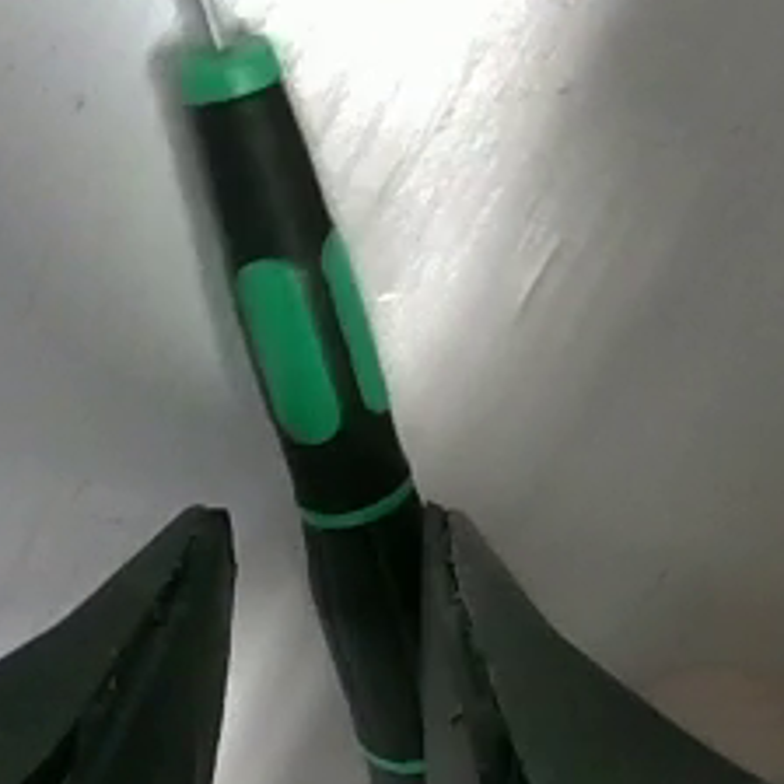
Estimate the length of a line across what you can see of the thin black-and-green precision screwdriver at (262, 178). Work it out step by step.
Physical size ≈ 1.0 cm
Edges: (213, 192), (314, 165)
Size in pixels = √((314 - 213)² + (192 - 165)²) = 105 px
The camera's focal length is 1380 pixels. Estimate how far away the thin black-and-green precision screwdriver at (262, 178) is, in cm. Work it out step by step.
Depth = focal length × physical size / size in pixels = 1380 × 1.0 / 105 = 13.1 cm
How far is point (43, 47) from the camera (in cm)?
12.7
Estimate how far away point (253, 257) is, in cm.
13.4
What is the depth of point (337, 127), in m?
0.138
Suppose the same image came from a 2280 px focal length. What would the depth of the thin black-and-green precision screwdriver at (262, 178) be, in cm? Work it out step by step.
Depth = focal length × physical size / size in pixels = 2280 × 1.0 / 105 = 21.7 cm
